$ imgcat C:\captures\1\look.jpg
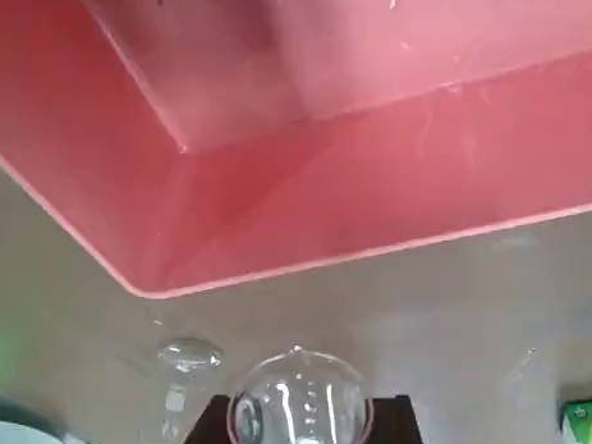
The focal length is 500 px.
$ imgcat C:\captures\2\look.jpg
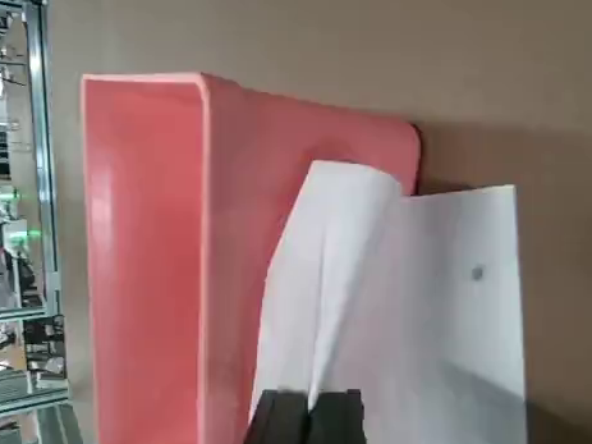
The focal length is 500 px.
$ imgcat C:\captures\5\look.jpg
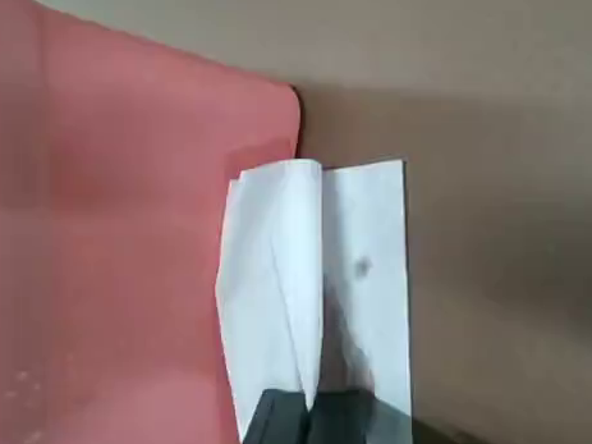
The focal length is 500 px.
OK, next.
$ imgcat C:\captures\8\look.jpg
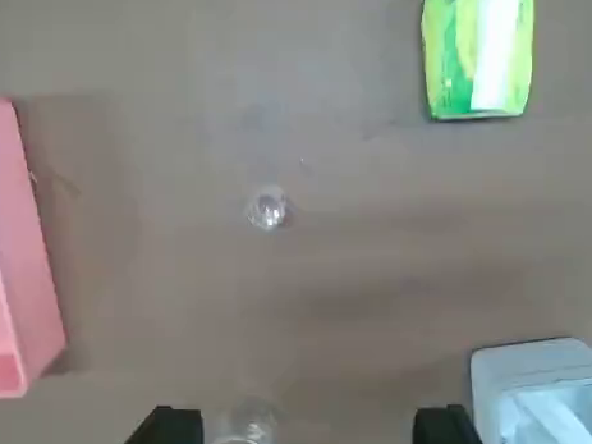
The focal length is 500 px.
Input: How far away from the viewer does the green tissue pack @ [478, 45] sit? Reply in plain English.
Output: The green tissue pack @ [478, 45] sits about 47.1 centimetres away.
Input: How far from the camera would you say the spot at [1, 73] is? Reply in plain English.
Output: Somewhere near 59.4 centimetres.
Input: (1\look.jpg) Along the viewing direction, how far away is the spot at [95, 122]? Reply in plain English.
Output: Roughly 23.9 centimetres from the viewpoint.
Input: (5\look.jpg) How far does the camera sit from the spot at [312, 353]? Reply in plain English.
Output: About 15.2 centimetres from the camera.
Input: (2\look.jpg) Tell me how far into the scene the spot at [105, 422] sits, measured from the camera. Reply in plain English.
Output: Around 41.4 centimetres.
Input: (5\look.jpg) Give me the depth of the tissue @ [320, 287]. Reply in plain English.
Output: I'd estimate 15.8 centimetres.
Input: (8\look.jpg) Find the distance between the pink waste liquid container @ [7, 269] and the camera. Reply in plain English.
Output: Around 53.6 centimetres.
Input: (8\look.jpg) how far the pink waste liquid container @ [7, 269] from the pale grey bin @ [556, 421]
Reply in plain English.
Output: Best guess: 64.9 centimetres.
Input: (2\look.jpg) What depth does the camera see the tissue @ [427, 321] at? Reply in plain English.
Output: It's roughly 21.8 centimetres from the lens.
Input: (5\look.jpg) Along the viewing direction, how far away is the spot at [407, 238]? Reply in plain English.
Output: 15.2 centimetres, roughly.
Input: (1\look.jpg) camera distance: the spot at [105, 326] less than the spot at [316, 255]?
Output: no
